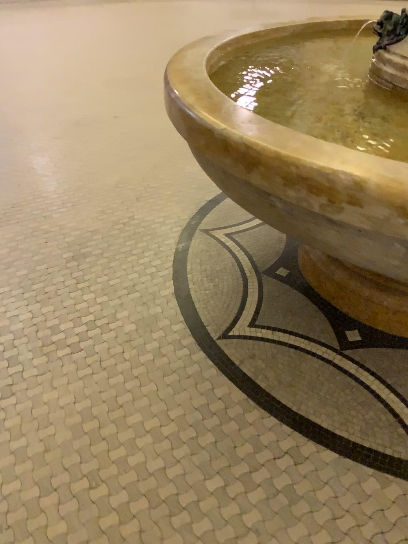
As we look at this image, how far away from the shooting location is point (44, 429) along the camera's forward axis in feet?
4.26

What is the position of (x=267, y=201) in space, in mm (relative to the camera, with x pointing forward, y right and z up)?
(1084, 156, 155)

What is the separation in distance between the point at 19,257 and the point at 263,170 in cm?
139

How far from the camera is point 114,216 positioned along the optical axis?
223 cm

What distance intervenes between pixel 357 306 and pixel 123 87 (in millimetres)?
3131

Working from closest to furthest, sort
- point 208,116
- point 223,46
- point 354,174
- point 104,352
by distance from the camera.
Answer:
point 354,174 → point 208,116 → point 104,352 → point 223,46

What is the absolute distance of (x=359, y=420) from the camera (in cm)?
132

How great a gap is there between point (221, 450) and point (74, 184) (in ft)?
5.74

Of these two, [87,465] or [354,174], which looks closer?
[354,174]

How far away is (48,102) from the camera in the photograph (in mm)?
3639

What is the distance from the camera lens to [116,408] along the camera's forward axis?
1359 mm

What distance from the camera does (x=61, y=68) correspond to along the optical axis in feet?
14.5

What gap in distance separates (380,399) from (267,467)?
1.40ft

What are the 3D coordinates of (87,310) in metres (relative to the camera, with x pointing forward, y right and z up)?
(1.69, -0.44, -0.17)

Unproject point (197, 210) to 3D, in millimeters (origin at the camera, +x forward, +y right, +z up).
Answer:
(2283, -28, 284)

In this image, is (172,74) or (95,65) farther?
(95,65)

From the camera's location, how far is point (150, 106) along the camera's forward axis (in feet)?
11.7

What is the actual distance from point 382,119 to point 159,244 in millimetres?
1054

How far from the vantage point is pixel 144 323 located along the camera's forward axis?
1644 mm

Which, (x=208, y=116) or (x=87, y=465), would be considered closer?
(x=208, y=116)

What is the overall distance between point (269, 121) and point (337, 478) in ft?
3.53

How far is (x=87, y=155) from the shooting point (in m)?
2.81

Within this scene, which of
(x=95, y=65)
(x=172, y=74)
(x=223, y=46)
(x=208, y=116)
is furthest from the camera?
(x=95, y=65)
